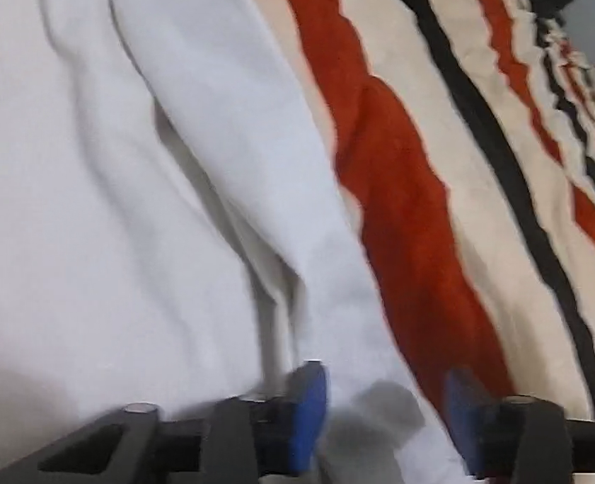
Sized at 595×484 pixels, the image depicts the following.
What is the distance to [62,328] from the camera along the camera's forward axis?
0.376 ft

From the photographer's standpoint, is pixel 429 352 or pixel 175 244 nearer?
pixel 175 244

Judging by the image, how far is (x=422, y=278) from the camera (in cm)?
24.8

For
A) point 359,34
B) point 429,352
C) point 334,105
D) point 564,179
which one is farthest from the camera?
point 564,179

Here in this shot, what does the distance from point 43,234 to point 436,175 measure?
0.240 meters

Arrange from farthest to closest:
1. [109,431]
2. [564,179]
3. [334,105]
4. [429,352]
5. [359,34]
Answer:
[564,179]
[359,34]
[334,105]
[429,352]
[109,431]

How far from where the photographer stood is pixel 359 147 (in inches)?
10.63

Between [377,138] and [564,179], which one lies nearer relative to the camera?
[377,138]

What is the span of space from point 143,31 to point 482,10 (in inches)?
24.52

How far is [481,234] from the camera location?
1.034ft

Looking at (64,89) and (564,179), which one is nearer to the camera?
(64,89)

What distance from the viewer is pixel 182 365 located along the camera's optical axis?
5.25 inches

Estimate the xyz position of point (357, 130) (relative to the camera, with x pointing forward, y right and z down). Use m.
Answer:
(0.279, 0.031, -0.060)

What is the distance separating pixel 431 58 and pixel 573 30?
1.459 metres

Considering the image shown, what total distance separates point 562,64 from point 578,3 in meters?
0.899

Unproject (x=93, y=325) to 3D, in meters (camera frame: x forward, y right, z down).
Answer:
(0.121, -0.050, 0.020)

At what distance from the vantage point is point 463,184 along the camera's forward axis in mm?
337

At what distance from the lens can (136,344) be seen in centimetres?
12.7

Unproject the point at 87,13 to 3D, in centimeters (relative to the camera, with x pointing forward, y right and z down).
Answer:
(16.2, -7.6, -7.8)

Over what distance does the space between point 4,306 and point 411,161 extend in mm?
237

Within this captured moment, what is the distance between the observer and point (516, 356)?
0.269m

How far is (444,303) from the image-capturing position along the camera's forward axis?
24.8cm

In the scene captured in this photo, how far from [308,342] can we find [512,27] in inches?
28.50
